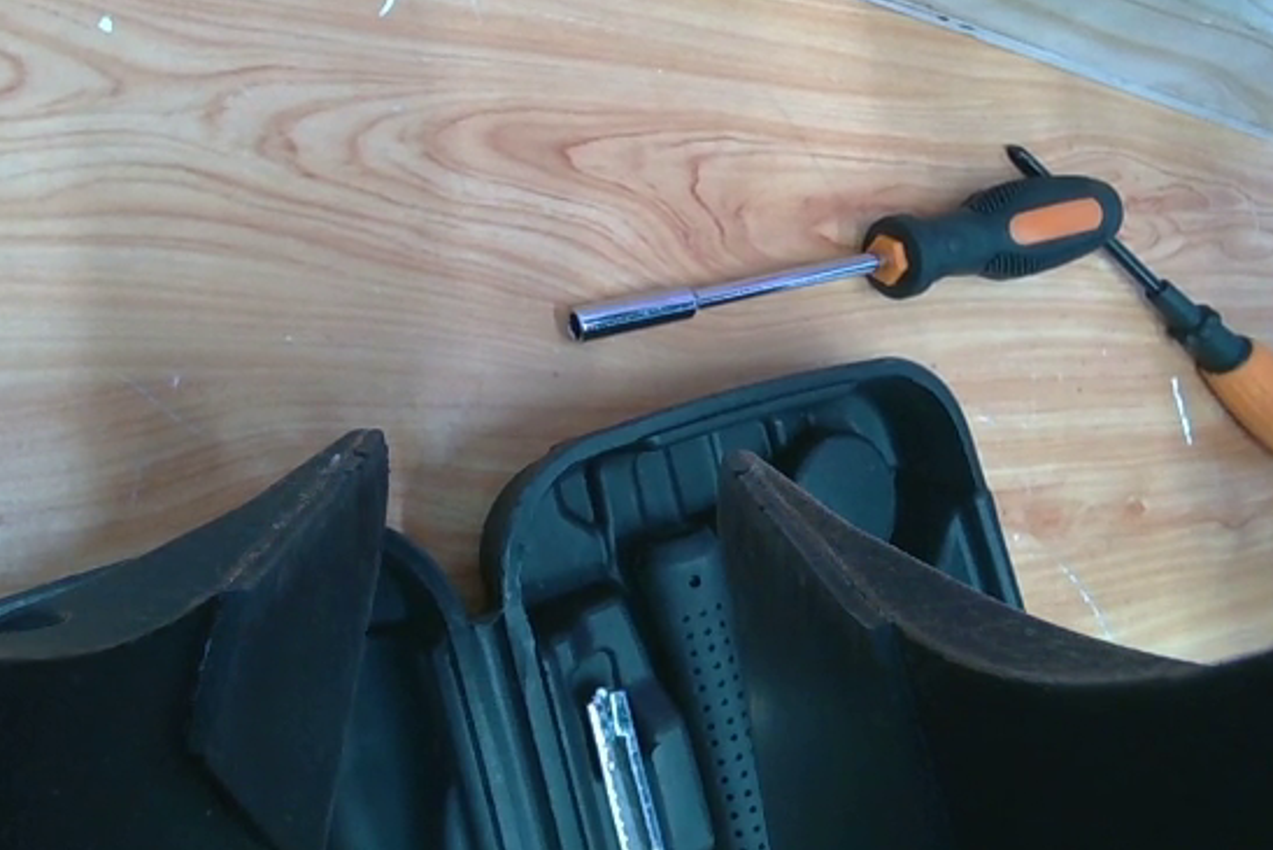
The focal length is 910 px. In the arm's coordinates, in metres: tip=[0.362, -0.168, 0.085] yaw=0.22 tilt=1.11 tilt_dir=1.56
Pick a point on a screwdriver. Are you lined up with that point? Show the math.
Screwdriver: at (1241, 371)
Spot straight below the gripper: (425, 478)
Error right in the picture ≈ 0.303 m
Error up in the picture ≈ 0.049 m
Picture right, in the arm's axes = (cos(yaw), sin(yaw)) = (cos(0.22), sin(0.22)) = (0.976, 0.218)
Picture up, in the arm's axes = (-sin(yaw), cos(yaw)) = (-0.218, 0.976)
Move = error right * picture right + error up * picture up = 0.303 * (0.976, 0.218) + 0.049 * (-0.218, 0.976) = (0.285, 0.114) m
New position = tip + move = (0.362, -0.168) + (0.285, 0.114) = (0.647, -0.054) m
Length of the move = sqrt(0.285^2 + 0.114^2) = 0.307 m
Lined up (within 0.02 m)? 0.307 >= 0.02, so no
